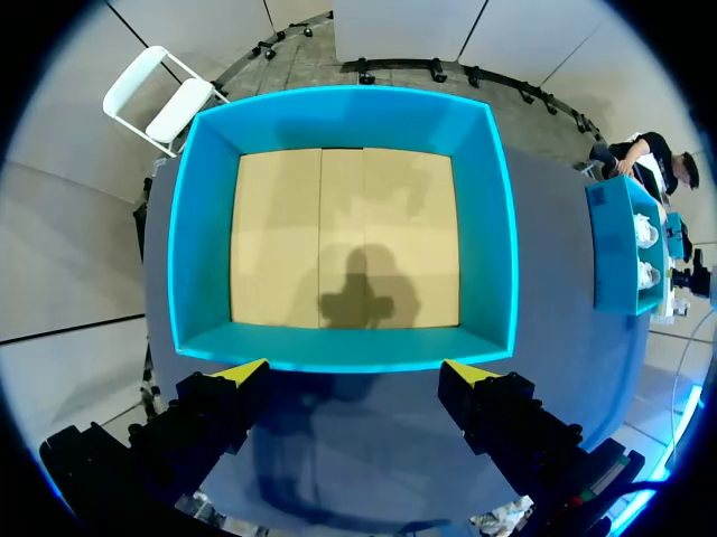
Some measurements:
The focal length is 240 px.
In this picture, how far from the camera is pixel (399,78)? Roughly is fine. 1139 millimeters
In this picture, how far from the camera is pixel (416,115)? Roughly is fine. 247 millimeters
In this picture, how far from the camera is pixel (464,158)? Roughly is fine. 291 millimeters
In this picture, how far from the camera is pixel (392,138)? Roughly is fine. 305 millimeters
In this picture, how far from the camera is pixel (555,338)? Roughly is fine. 346 millimeters
In this picture, how far from the camera is pixel (497,314)? Roughly is fine. 230 millimeters
Does the gap between the lens and pixel (171,190) exceed 200 millimeters? (yes/no) Yes
